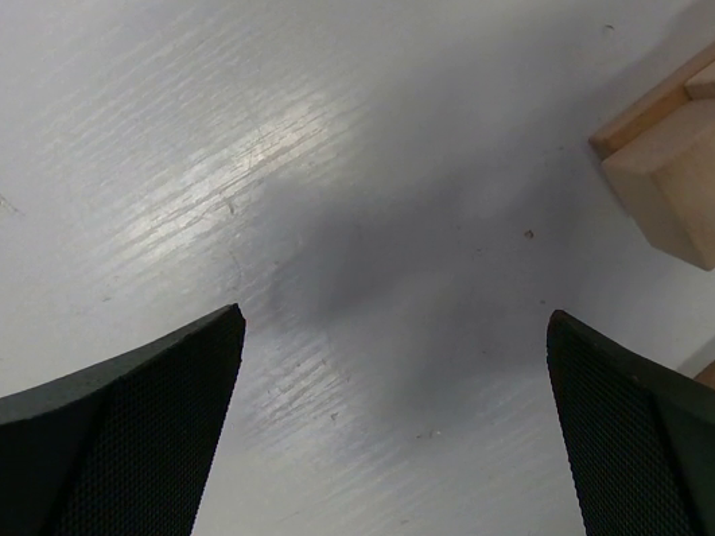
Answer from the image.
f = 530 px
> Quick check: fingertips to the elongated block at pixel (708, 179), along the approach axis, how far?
0.8 cm.
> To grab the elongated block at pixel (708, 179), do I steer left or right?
Right.
